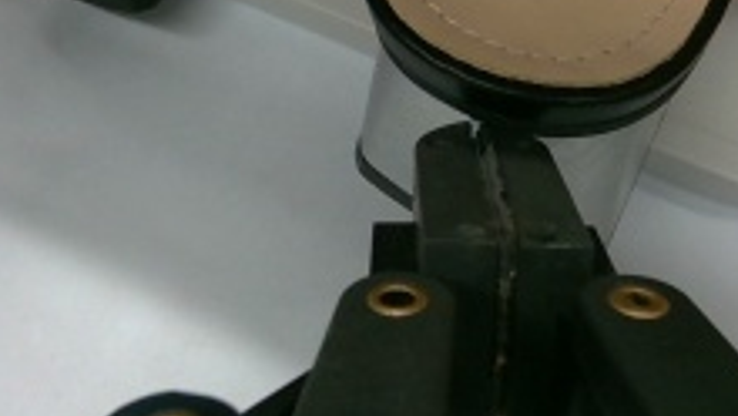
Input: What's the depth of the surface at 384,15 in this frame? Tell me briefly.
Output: The range from the camera to the surface at 384,15 is 0.088 m.
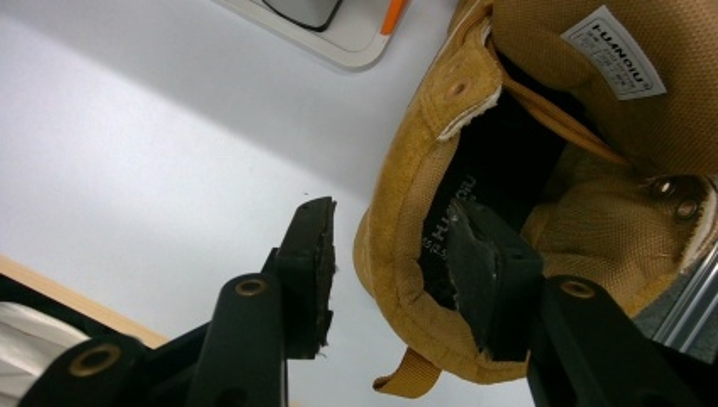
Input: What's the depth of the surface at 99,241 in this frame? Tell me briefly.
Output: The range from the camera to the surface at 99,241 is 0.274 m.
